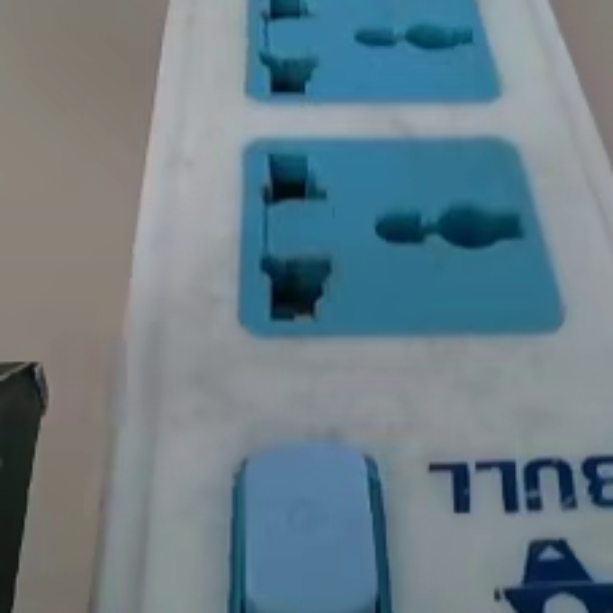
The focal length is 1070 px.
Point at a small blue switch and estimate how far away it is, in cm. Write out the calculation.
Pixel: (311, 549)
Edges: (230, 550), (387, 550)
Span in pixels = 387 − 230 = 157 px
True span ≈ 1.2 cm
Depth = focal length × true span ÷ span in pixels = 1070 × 1.2 ÷ 157 = 8.2 cm
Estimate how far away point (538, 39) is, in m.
0.147
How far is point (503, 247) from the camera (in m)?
0.112
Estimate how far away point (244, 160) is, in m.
0.125
